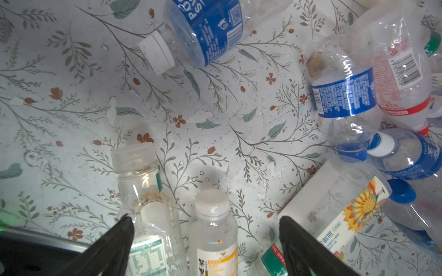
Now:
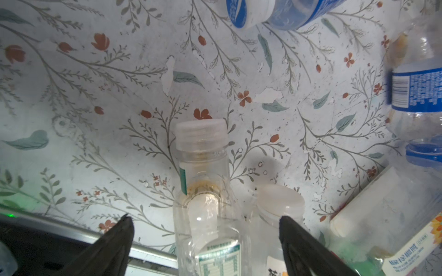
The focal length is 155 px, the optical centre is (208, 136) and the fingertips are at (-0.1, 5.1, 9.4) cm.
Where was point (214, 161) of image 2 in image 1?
[142, 176]
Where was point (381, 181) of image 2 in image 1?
[320, 177]
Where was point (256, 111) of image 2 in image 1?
[191, 130]
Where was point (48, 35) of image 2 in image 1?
[16, 94]
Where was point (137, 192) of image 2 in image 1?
[96, 204]
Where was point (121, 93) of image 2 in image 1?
[75, 128]
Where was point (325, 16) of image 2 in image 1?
[241, 48]
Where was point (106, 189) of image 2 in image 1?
[71, 204]
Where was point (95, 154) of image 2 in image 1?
[59, 177]
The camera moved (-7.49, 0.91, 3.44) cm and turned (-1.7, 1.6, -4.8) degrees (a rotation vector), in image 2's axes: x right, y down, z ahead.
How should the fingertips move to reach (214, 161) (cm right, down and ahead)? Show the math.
In image 1: (142, 176)
Lens distortion: small
Without the rotation = (142, 176) rotated by (1.7, -1.6, 4.8) degrees = (134, 166)
Disparity in x = 134 - 214 = -80 px
Pixels from centre = 134 - 208 = -74 px
Depth = (focal length · move right - pixels from centre · move ahead) / disparity = (155 · (-7.49) - (-74) · 3.44) / (-80) = (-1160.95 - (-254.56)) / (-80) = -906.39 / (-80) = 11.3 cm
Right of the camera = (x - centre x) · depth / focal length = (214 - 208) · 11.3 / 155 = 0.4 cm
Down from the camera = (y - centre y) · depth / focal length = (161 - 136) · 11.3 / 155 = 1.8 cm
From the fingertips = (right, down, depth) - fingertips = (0.4, 1.8, 11.3) - (-0.1, 5.1, 9.4) = (0.5, -3.3, 1.9) cm
Would closing now pinch that exact spot? no
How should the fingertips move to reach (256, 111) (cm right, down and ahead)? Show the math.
In image 1: (191, 130)
Lens distortion: small
Without the rotation = (191, 130) rotated by (1.7, -1.6, 4.8) degrees = (187, 124)
Disparity in x = 187 - 256 = -69 px
Pixels from centre = 187 - 208 = -21 px
Depth = (focal length · move right - pixels from centre · move ahead) / disparity = (155 · (-7.49) - (-21) · 3.44) / (-69) = (-1160.95 - (-72.24)) / (-69) = -1088.71 / (-69) = 15.8 cm
Right of the camera ≈ 5.0 cm
Down from the camera ≈ -2.4 cm
From the fingertips = (right, down, depth) - fingertips = (5.0, -2.4, 15.8) - (-0.1, 5.1, 9.4) = (5.1, -7.5, 6.4) cm
Would closing now pinch that exact spot? no
